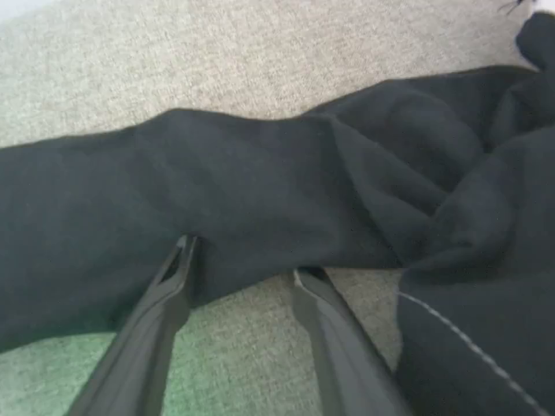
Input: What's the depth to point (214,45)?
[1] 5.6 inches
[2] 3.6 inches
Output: 1
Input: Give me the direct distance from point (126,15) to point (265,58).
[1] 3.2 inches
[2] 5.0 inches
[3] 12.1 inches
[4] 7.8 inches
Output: 1
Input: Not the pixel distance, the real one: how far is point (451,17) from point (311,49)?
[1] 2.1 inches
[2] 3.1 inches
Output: 2
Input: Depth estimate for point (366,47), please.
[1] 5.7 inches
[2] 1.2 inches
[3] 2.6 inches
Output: 1
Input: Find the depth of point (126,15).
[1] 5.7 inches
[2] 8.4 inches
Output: 1
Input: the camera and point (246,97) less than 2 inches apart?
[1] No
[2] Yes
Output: 1
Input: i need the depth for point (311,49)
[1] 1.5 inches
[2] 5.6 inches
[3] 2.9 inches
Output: 2
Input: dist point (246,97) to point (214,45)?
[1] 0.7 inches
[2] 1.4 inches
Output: 2
